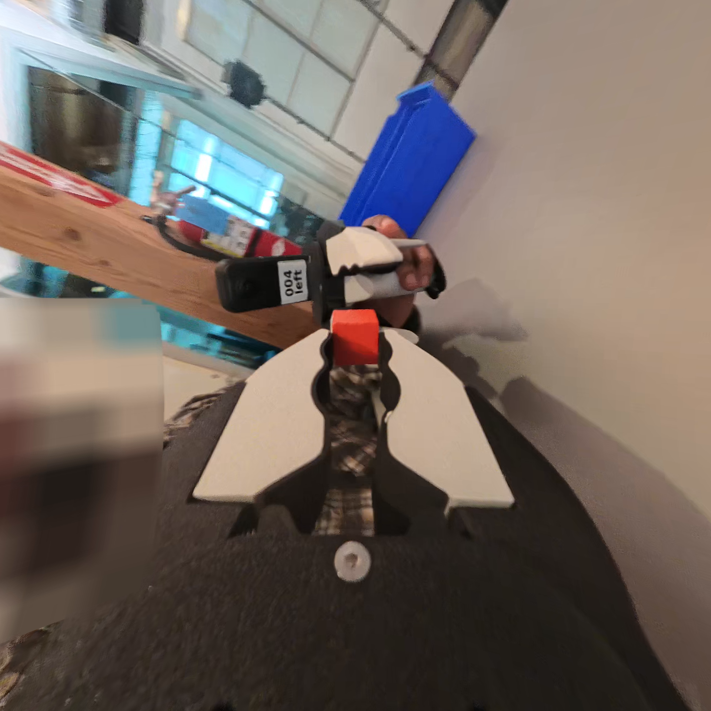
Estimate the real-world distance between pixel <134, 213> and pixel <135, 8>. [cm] 445.9
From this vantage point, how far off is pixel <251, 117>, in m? 3.882
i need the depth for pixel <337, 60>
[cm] 384.0
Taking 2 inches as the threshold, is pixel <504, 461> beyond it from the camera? yes
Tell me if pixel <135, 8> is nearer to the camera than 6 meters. yes
